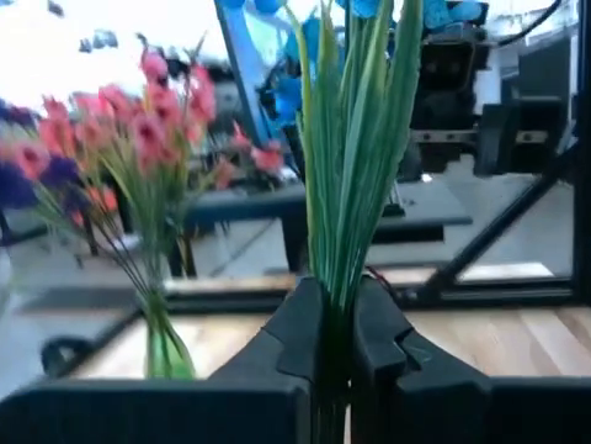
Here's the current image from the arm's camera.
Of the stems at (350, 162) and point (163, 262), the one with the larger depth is point (163, 262).
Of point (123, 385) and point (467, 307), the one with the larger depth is point (467, 307).
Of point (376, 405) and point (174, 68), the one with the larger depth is point (174, 68).
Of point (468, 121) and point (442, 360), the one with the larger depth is point (468, 121).
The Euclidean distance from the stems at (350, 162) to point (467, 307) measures 56.7 centimetres.
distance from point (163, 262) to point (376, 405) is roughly 44.2 centimetres
